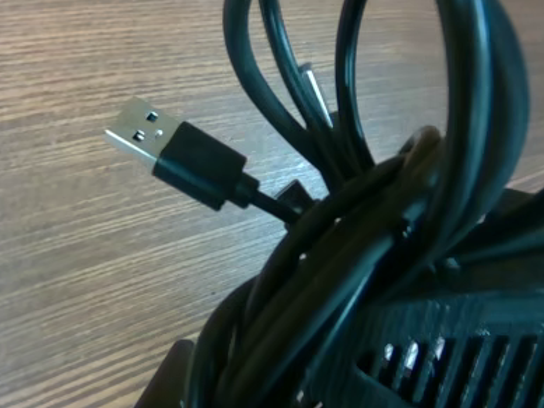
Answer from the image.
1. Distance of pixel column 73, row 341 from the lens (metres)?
0.215 m.
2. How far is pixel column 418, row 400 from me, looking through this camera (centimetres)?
9.0 cm.
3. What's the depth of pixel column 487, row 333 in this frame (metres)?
0.086 m.
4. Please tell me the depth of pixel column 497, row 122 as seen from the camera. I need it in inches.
2.8 in.
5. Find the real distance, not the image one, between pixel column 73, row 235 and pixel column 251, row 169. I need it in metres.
0.110 m.
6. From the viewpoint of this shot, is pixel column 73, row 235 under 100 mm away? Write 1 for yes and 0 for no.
0
